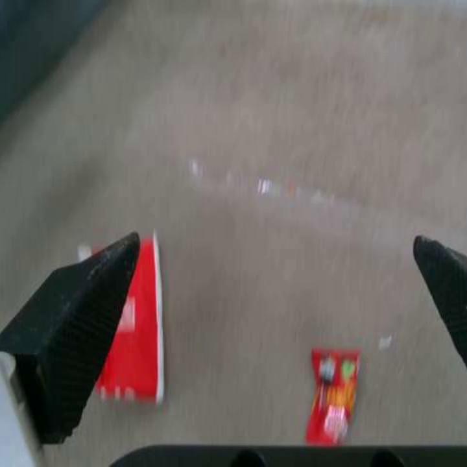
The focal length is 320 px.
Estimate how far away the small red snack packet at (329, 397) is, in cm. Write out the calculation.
Actual size ≈ 4.0 cm
Edge pixels: (314, 396), (355, 399)
Apparent size = √((355 − 314)² + (399 − 396)²) = 41 px
Depth = focal length × actual size ÷ apparent size = 320 × 4.0 ÷ 41 = 31.2 cm
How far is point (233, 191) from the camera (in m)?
0.444
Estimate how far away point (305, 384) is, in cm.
32.5
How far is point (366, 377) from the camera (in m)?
0.323
